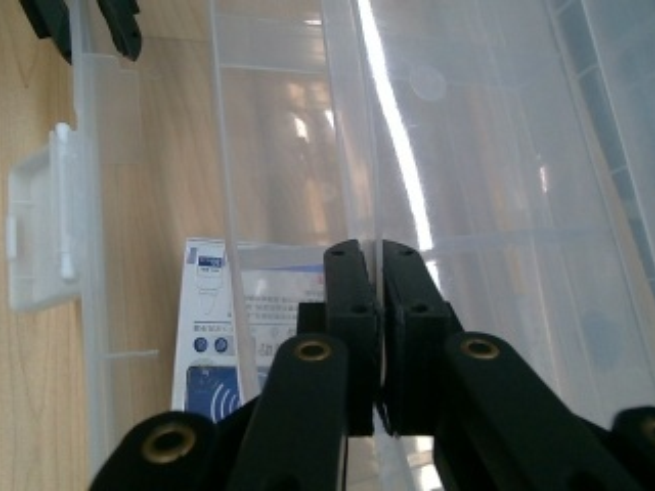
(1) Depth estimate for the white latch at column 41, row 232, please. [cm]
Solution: Roughly 19.4 cm from the viewpoint.
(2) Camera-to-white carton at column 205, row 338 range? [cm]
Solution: 22.8 cm from the camera.
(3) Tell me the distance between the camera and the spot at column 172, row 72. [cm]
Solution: I'd say 30.0 cm.
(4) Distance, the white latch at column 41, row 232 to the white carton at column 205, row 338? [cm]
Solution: Close to 8.9 cm.
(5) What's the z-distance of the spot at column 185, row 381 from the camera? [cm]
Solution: The camera is 22.0 cm from the spot at column 185, row 381.
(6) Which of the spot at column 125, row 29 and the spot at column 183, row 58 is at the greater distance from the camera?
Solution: The spot at column 183, row 58 is the more distant one.
